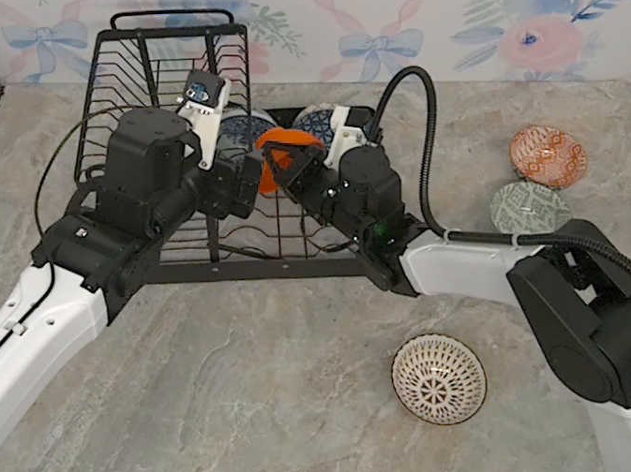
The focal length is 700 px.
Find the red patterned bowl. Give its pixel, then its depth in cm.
(548, 155), 111.4 cm
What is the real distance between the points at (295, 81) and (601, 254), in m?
0.73
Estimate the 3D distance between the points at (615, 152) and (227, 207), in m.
0.74
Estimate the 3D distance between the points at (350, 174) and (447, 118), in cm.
47.5
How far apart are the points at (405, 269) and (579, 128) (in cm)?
58.1
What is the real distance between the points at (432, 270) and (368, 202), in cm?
10.4
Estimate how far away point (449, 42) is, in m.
1.20
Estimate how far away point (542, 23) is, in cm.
115.7
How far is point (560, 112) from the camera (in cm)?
119.6
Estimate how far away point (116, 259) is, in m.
0.54
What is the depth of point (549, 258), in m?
0.61
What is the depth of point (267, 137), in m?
0.96
